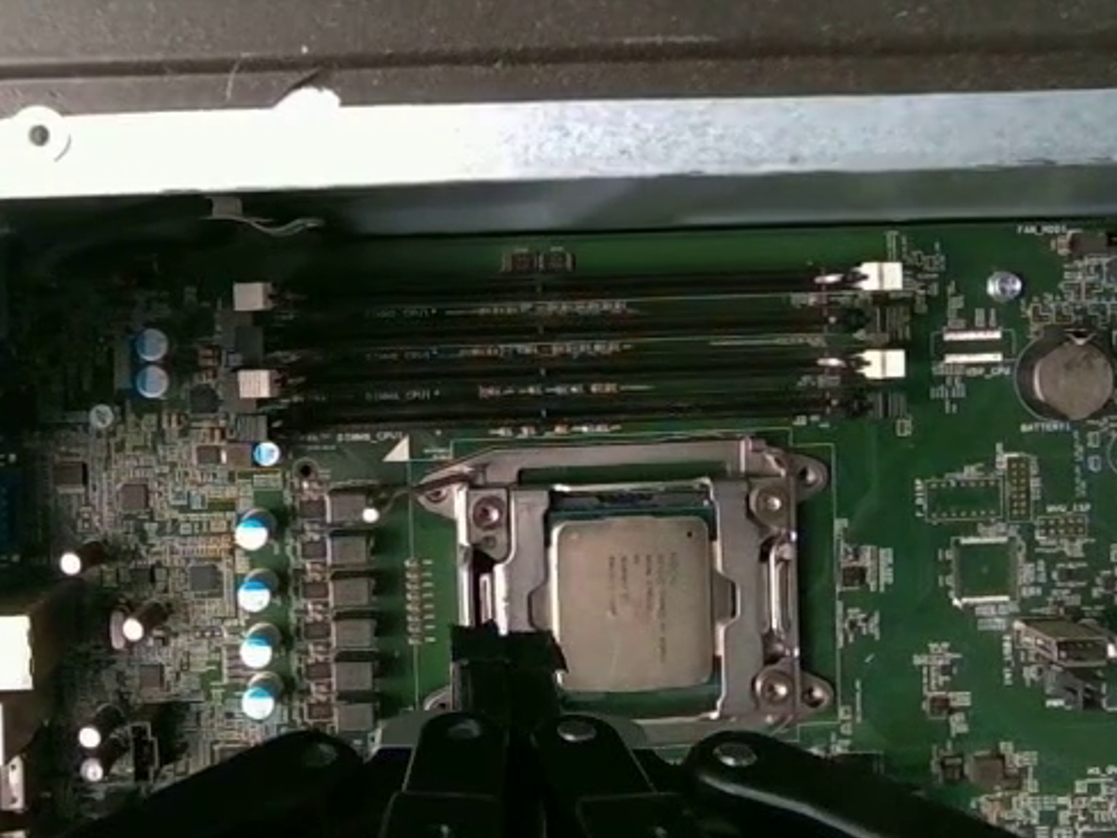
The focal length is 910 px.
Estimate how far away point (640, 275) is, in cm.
22.6
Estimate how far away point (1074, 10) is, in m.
0.08
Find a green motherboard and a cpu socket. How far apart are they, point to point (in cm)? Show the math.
Green motherboard: at (962, 375), depth ≈ 22.9 cm
Cpu socket: at (647, 553), depth ≈ 21.9 cm
Offset across the image ≈ 9.3 cm
Depth offset = 22.9 − 21.9 = 1.0 cm
Straight-line distance = √(offset across the image² + depth offset²) = √(9.3² + 1.0²) = 9.4 cm
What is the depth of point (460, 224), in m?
0.22
